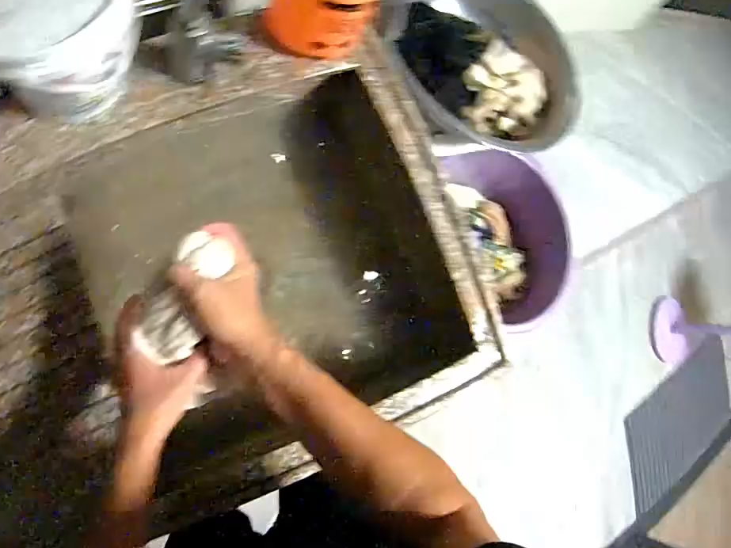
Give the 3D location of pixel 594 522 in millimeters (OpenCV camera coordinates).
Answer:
(1036, 989, 1724)

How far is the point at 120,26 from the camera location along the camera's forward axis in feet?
1.329

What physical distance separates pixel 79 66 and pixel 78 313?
0.321 metres

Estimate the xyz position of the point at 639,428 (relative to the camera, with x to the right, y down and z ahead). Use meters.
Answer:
(1.255, 0.617, 1.850)

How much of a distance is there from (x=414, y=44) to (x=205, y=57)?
418 millimetres

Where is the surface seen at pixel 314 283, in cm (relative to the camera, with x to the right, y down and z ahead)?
(-8.2, 1.6, 77.2)

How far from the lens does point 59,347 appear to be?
1.732 ft

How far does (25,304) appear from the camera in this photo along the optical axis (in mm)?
526

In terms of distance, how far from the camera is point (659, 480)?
1894mm

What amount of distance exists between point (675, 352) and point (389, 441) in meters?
2.129

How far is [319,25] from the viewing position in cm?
53.3

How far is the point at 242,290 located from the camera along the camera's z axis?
436mm

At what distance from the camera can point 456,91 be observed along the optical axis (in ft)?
2.697

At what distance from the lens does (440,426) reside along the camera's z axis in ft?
4.896

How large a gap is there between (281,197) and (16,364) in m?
0.468

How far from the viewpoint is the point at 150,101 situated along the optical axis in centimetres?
54.0
